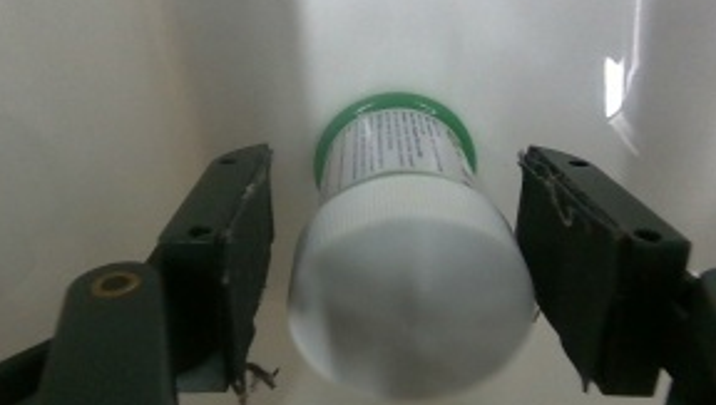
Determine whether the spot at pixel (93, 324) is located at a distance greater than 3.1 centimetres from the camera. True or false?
true
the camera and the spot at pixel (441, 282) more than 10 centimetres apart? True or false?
false
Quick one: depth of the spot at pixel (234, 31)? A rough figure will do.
12 centimetres
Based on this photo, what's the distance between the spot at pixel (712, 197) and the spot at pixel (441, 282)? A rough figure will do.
10 centimetres
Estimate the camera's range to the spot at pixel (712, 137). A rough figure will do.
13 centimetres
